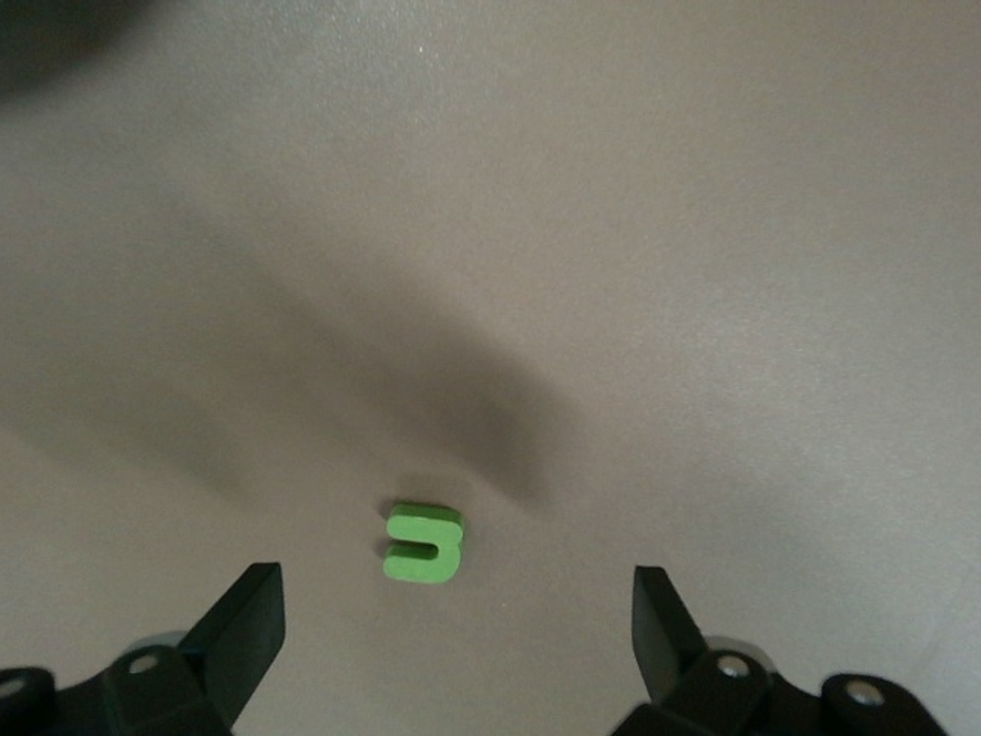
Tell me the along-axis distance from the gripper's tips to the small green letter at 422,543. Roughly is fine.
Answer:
roughly 0.03 m
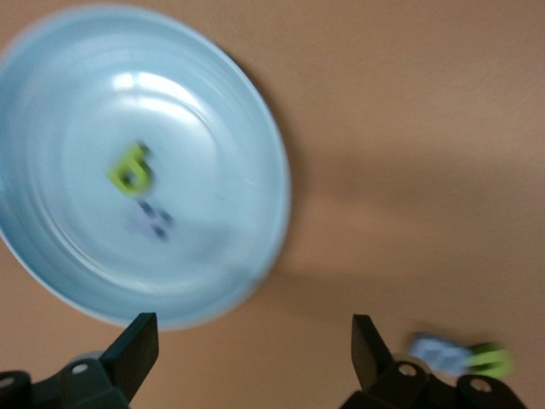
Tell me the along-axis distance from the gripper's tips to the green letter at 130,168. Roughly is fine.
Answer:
roughly 0.05 m
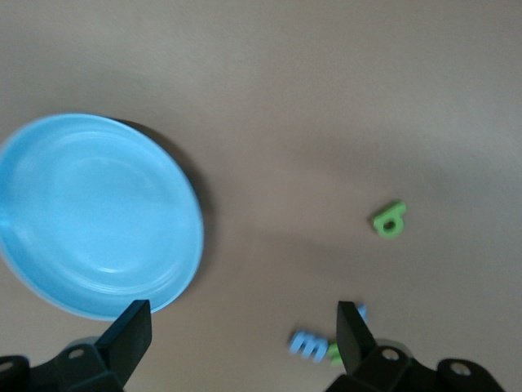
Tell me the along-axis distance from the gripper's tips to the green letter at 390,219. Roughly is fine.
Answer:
roughly 0.12 m
